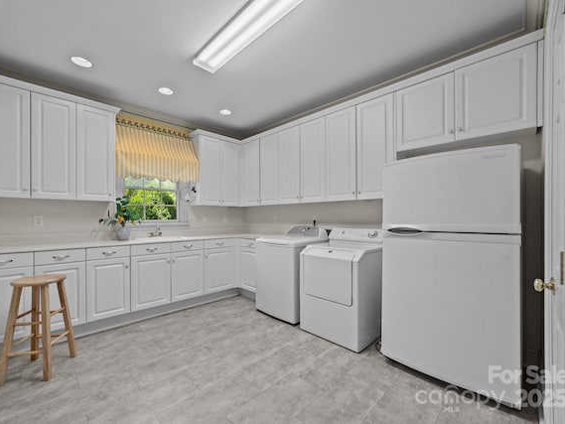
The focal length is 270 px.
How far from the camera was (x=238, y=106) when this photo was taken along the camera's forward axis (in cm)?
358

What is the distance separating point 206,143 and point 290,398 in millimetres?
3362

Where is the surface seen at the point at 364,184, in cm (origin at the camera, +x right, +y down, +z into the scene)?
(87, -30, 293)

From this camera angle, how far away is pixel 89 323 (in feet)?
8.83

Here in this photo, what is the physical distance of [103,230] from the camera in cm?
327

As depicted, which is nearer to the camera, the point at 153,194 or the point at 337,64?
the point at 337,64

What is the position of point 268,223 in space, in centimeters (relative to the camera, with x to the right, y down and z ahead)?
(-24, 19, 445)

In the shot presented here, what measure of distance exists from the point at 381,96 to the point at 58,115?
328 centimetres

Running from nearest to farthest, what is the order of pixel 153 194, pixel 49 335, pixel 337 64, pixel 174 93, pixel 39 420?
pixel 39 420
pixel 49 335
pixel 337 64
pixel 174 93
pixel 153 194

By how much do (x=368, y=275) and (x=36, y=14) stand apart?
130 inches

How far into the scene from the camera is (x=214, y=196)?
4094 millimetres

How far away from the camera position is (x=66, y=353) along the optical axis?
2298mm

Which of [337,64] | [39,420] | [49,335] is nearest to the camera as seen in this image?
[39,420]

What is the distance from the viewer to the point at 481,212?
69.9 inches

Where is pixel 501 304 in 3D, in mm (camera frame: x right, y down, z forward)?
(1331, 562, 1711)

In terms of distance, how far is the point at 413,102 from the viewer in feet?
8.36

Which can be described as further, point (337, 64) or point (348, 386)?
point (337, 64)

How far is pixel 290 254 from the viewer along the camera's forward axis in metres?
2.99

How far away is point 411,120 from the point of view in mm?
2563

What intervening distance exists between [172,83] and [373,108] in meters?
2.17

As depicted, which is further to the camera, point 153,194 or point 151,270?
point 153,194

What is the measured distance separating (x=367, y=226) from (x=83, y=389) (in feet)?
9.67

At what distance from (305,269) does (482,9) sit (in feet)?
8.19
